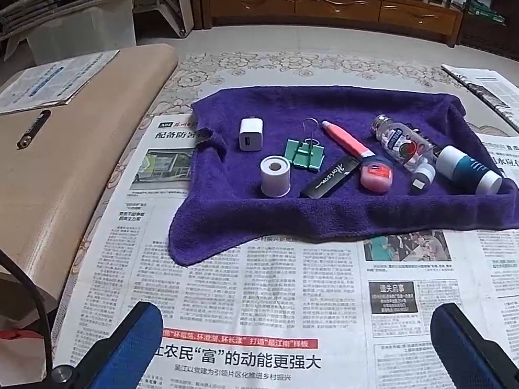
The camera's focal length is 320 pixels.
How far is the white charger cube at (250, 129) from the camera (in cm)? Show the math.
Real size ≈ 4.0 cm
Opposite edges: (250, 117), (250, 151)
Apparent size = 151 - 117 = 34 px
Distance = focal length * real size / apparent size = 320 * 4.0 / 34 = 37.6 cm
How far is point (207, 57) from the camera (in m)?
0.560
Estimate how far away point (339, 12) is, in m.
1.796
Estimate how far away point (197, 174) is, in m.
0.296
